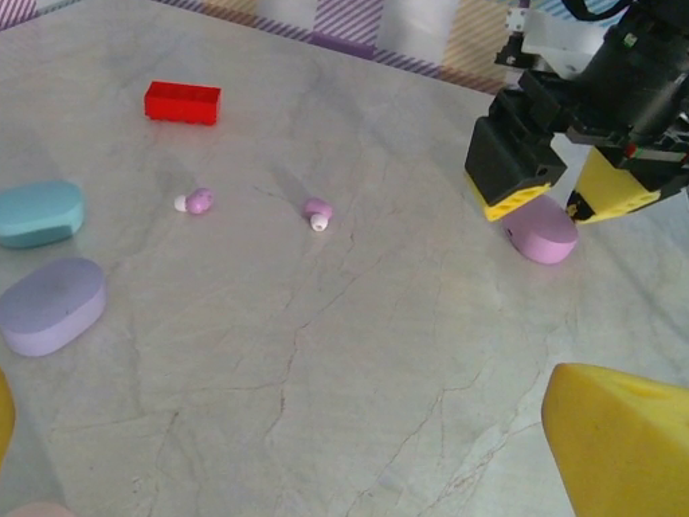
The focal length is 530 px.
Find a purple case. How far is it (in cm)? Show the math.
Location: (49, 308)
Endpoints: (33, 273), (74, 339)
Size in pixels = sqrt((74 - 33)**2 + (339 - 273)**2) = 78 px
True size ~ 4.3 cm
Distance from the camera = focal length * true size / size in pixels = 530 * 4.3 / 78 = 29.2 cm
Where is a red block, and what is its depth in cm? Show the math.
Location: (168, 101)
Endpoints: (144, 99), (217, 106)
Size in pixels = sqrt((217 - 144)**2 + (106 - 99)**2) = 73 px
True size ~ 6.4 cm
Distance from the camera = focal length * true size / size in pixels = 530 * 6.4 / 73 = 46.5 cm
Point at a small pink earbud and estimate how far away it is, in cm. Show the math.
Location: (198, 202)
Endpoints: (175, 201), (212, 201)
Size in pixels = 212 - 175 = 37 px
True size ~ 2.7 cm
Distance from the camera = focal length * true size / size in pixels = 530 * 2.7 / 37 = 38.7 cm
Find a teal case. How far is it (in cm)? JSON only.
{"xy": [40, 214], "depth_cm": 32.9}
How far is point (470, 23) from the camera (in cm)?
63.0
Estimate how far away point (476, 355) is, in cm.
30.6
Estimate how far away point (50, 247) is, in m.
0.340
